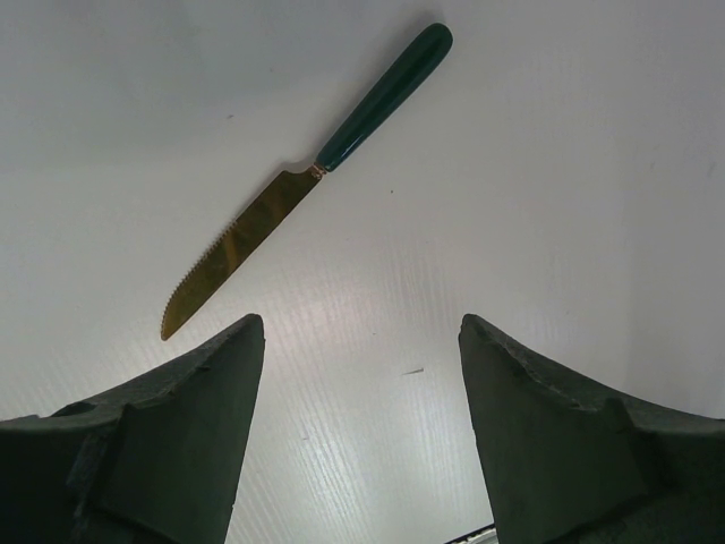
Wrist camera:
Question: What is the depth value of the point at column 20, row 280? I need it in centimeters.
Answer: 19.3 cm

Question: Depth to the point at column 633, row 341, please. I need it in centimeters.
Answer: 31.5 cm

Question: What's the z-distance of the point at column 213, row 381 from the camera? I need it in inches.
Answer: 3.9 in

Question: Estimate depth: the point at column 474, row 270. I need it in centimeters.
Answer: 25.4 cm

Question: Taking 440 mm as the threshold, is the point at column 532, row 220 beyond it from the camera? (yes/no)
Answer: No

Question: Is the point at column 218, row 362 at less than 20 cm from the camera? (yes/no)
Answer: Yes

